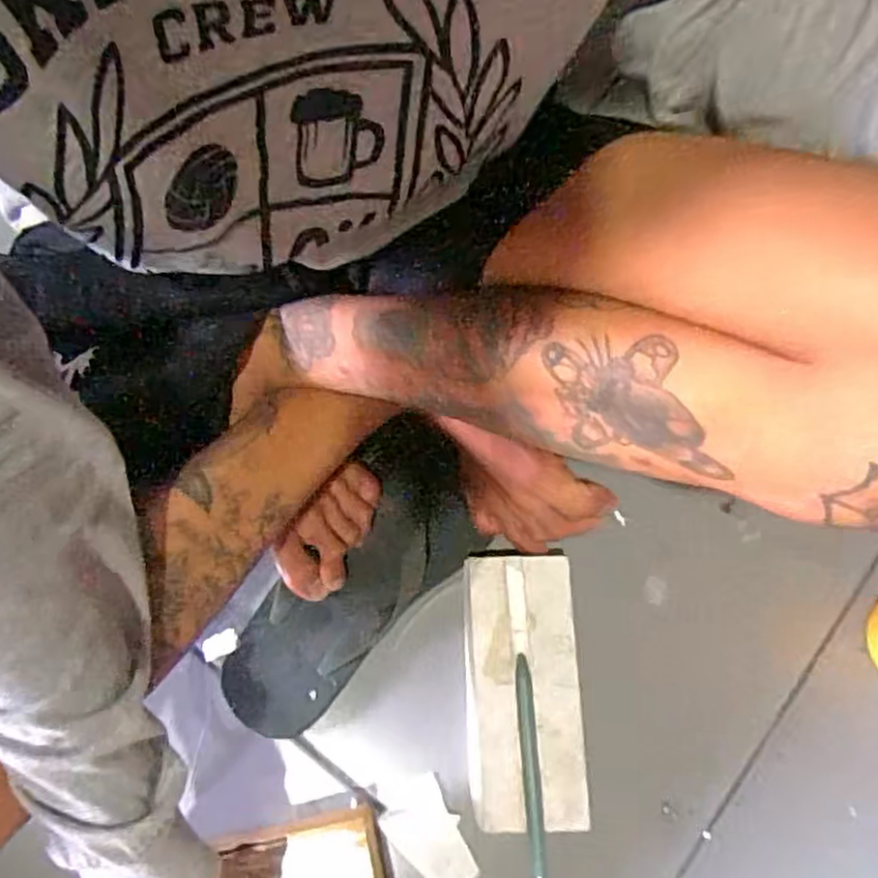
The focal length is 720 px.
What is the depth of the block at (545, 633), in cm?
51.2
